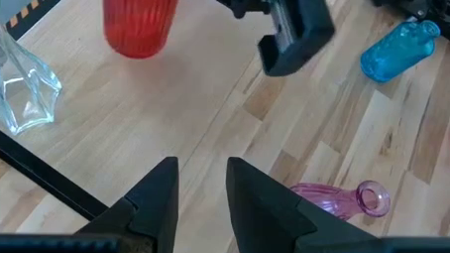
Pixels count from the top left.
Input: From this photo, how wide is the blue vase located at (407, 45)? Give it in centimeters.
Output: It measures about 6 centimeters.
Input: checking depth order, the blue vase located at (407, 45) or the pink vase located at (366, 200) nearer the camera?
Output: The pink vase, it seems.
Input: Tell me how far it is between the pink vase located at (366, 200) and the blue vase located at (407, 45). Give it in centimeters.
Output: About 30 centimeters, straight-line.
